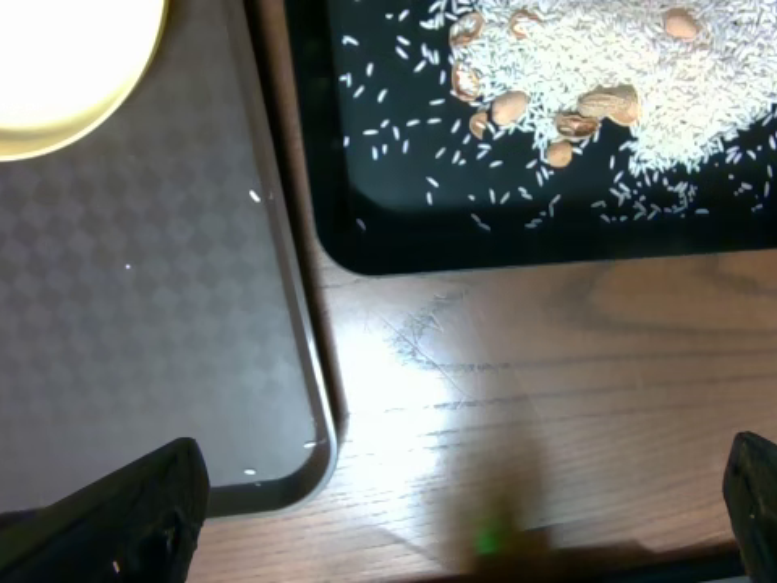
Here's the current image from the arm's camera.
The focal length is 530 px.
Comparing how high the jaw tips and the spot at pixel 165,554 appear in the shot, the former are higher.
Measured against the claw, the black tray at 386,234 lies left.
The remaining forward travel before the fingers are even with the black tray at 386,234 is 7 inches.
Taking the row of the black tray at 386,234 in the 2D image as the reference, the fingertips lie below it.
